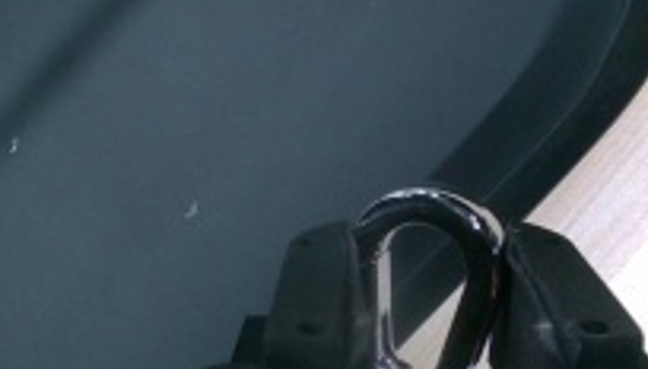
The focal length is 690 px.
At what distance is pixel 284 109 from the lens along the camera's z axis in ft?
0.61

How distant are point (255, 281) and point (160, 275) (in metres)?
0.03

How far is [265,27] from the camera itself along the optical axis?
0.604 ft

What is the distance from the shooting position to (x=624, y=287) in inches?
7.78

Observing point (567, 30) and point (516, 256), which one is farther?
point (567, 30)

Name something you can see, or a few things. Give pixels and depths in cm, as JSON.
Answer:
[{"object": "black oval tray", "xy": [81, 173], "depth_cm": 18.4}]

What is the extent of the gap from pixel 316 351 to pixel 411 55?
12.6 centimetres

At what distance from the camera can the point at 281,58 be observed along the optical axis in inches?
7.28

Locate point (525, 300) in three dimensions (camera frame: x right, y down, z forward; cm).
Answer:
(2.7, 1.5, 8.8)

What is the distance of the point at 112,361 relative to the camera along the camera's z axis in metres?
0.19

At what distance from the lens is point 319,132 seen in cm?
18.7

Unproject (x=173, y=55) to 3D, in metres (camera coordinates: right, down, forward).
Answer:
(-0.039, -0.033, 0.183)

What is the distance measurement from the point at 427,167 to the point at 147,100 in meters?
0.08

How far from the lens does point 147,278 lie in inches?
7.39

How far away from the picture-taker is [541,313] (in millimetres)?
82

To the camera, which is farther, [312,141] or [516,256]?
[312,141]

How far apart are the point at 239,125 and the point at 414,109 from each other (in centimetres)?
4.7
